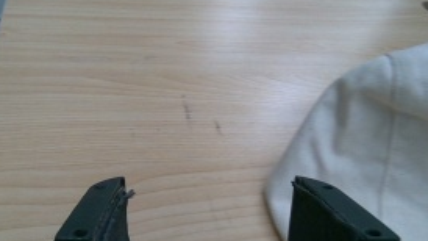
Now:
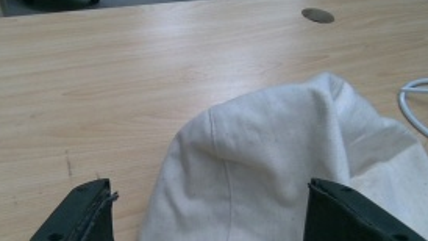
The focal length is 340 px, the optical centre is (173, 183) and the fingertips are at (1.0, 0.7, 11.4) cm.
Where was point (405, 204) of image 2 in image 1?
out of view
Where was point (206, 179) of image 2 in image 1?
[363, 135]
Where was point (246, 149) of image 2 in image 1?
out of view
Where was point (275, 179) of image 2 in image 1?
out of view
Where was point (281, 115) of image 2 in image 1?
out of view
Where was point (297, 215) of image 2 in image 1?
out of view
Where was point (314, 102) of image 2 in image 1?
out of view
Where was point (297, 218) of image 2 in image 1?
out of view
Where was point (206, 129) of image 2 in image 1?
[387, 73]
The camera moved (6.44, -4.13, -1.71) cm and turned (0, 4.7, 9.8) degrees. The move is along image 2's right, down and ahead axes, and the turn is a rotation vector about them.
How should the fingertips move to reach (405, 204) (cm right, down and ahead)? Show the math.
Same point in image 1: out of view, so can't triangulate
Depth ~ 24.3 cm
Right of the camera = (x - centre x) * depth / focal length = (405 - 173) * 24.3 / 340 = 16.6 cm
Down from the camera = (y - centre y) * depth / focal length = (204 - 183) * 24.3 / 340 = 1.5 cm
Offset = (right, down, depth) - fingertips = (16.6, 1.5, 24.3) - (1.0, 0.7, 11.4) = (15.6, 0.8, 12.9) cm
Between the fingers? no
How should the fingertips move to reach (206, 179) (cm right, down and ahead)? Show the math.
Same point in image 1: (363, 135)
Lens distortion: small
Without the rotation = (363, 135) rotated by (0, -4.7, -9.8) degrees = (318, 109)
Parallax in x = 318 - 206 = 112 px
Pixels from centre = 318 - 173 = 145 px
Depth = (focal length * move right - pixels from centre * move ahead) / parallax = (340 * 6.44 - 145 * (-1.71)) / 112 = (2189.6 - (-247.95)) / 112 = 2437.55 / 112 = 21.8 cm
Right of the camera = (x - centre x) * depth / focal length = (206 - 173) * 21.8 / 340 = 2.1 cm
Down from the camera = (y - centre y) * depth / focal length = (179 - 183) * 21.8 / 340 = -0.3 cm
Offset = (right, down, depth) - fingertips = (2.1, -0.3, 21.8) - (1.0, 0.7, 11.4) = (1.1, -1.0, 10.4) cm
Between the fingers? no
